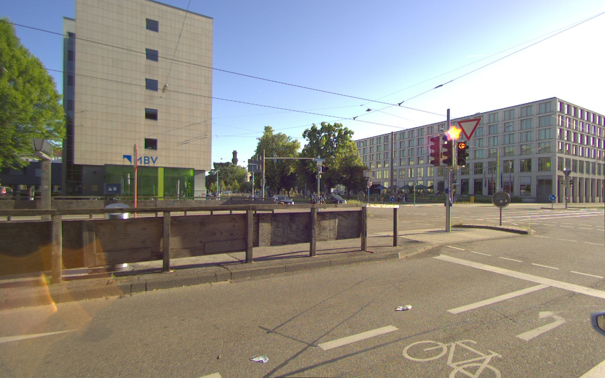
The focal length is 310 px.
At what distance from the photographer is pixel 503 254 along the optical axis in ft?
24.7

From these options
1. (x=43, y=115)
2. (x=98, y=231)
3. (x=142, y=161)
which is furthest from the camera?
(x=142, y=161)

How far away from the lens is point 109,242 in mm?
4736

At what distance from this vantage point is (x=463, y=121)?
36.3ft

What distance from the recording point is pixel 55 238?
435 cm

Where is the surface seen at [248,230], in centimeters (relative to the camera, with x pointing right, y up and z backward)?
(-105, -69, -577)

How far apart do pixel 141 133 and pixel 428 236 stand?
115 ft

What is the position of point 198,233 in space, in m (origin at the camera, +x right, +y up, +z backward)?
(-1.85, -0.70, -5.39)

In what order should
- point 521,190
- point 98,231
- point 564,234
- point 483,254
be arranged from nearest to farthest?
1. point 98,231
2. point 483,254
3. point 564,234
4. point 521,190

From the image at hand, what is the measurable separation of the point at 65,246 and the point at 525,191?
295ft

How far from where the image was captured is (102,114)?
3346cm

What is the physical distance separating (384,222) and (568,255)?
7787mm

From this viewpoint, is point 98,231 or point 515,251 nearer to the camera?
point 98,231

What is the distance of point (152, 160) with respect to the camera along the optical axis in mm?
32221

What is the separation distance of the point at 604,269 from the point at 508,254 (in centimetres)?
167

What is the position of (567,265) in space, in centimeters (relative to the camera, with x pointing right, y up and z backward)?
(553, -150, -654)

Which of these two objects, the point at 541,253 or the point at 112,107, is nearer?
the point at 541,253

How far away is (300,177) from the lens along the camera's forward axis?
254 ft

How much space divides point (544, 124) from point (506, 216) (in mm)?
69405

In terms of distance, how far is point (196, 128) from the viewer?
38.3m

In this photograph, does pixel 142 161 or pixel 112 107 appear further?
pixel 112 107

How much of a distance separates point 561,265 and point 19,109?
31631 millimetres

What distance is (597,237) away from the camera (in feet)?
34.3
